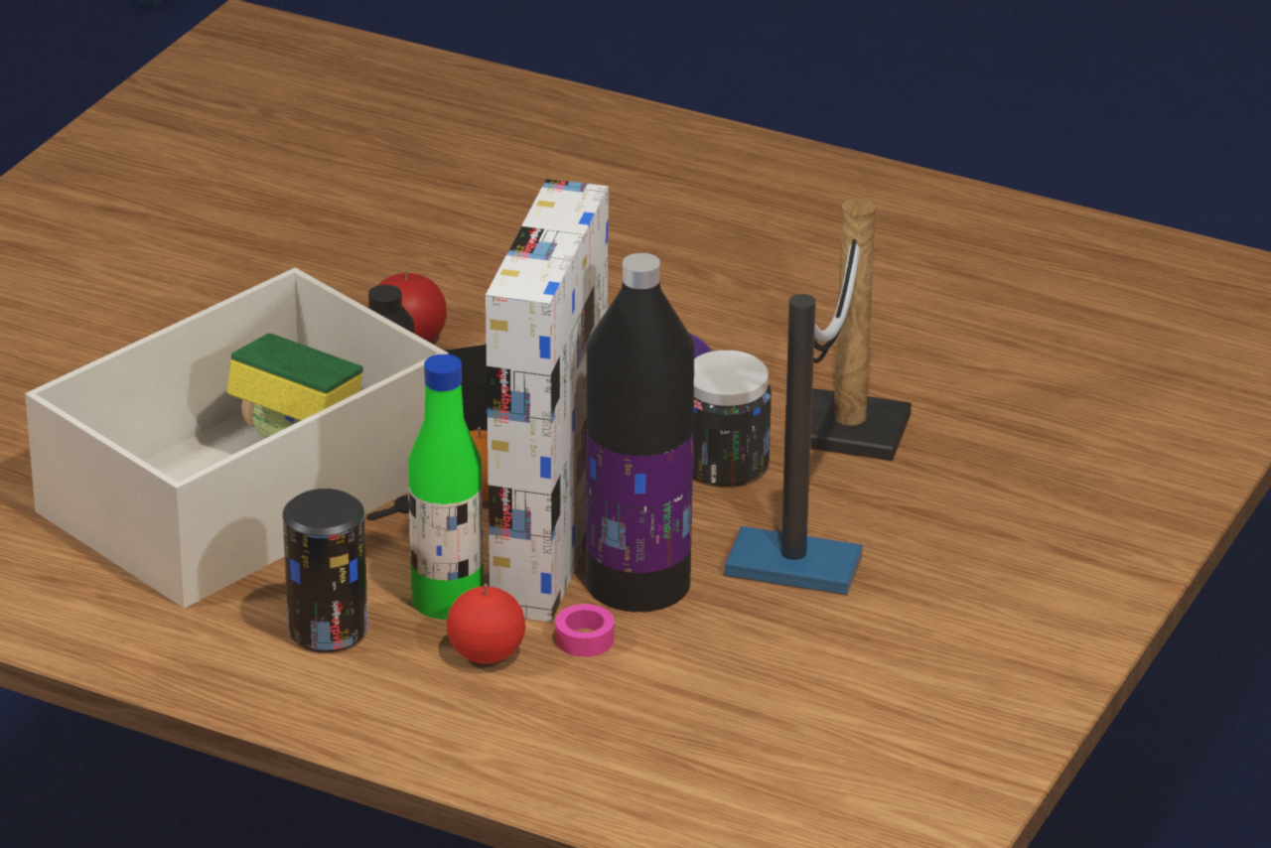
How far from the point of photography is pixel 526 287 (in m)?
3.273

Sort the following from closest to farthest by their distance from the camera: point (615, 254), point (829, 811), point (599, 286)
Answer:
point (829, 811) → point (599, 286) → point (615, 254)

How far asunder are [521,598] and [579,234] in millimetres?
309

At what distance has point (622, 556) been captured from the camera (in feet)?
11.180

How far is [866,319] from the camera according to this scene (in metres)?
3.597

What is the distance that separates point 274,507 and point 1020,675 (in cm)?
63.8

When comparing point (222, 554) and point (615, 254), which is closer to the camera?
point (222, 554)

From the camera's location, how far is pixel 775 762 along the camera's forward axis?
10.714 feet

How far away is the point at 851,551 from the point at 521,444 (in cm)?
32.6

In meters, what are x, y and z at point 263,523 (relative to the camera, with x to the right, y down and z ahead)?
(-0.311, 0.084, 3.465)

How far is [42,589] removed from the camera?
345.7 cm

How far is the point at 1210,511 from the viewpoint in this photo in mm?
3568

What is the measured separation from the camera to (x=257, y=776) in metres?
4.242

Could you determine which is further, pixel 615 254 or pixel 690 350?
pixel 615 254

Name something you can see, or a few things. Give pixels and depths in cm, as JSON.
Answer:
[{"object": "bottle", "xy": [639, 447], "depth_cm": 334.7}, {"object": "sponge", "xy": [291, 376], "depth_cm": 353.4}]

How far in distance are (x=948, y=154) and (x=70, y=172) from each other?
162.0 cm

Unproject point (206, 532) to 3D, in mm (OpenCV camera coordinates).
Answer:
(-355, 90, 3418)

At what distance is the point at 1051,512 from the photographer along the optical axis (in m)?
3.565
